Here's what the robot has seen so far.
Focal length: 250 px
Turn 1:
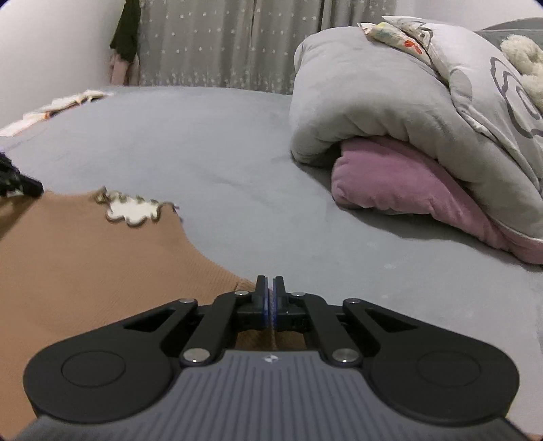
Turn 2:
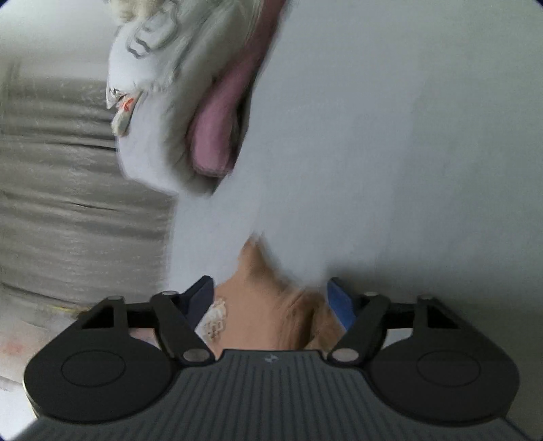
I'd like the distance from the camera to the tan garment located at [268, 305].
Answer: 22.4 cm
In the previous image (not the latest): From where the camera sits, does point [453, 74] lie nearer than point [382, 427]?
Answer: No
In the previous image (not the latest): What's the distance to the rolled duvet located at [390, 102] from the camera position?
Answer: 24.6 cm
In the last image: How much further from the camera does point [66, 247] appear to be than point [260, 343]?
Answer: 170.5 cm
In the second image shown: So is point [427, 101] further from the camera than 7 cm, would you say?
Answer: Yes
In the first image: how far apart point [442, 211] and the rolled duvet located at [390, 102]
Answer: 13.8 cm
